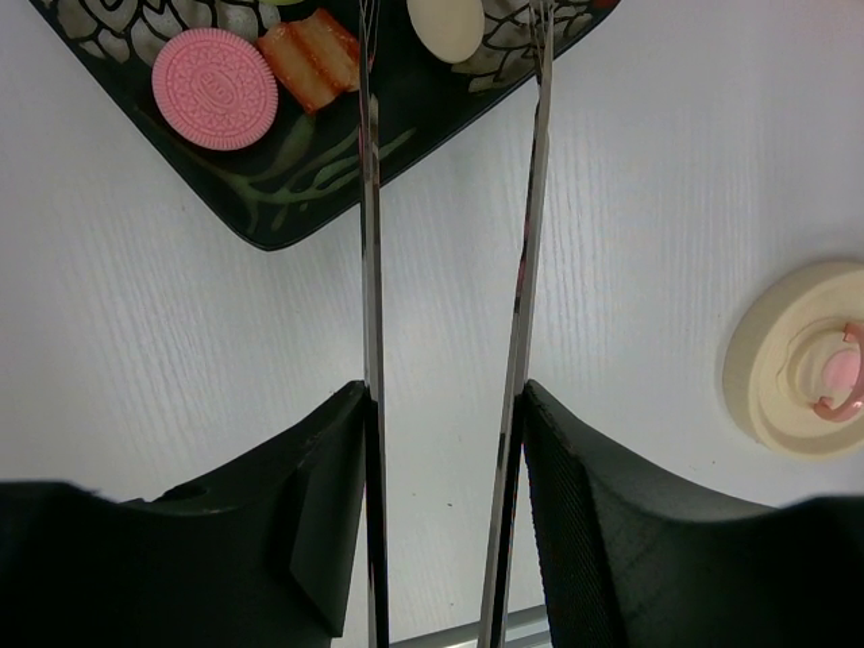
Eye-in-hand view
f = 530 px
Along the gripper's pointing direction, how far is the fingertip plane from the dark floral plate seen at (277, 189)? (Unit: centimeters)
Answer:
Approximately 9.6 centimeters
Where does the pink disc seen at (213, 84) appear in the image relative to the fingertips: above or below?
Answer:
Above
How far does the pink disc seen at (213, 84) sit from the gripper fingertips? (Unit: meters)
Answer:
Approximately 0.146 meters
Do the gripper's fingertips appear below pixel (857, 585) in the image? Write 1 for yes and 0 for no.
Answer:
0
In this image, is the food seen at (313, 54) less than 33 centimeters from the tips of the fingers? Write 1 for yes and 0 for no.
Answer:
1
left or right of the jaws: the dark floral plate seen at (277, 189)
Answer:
Left
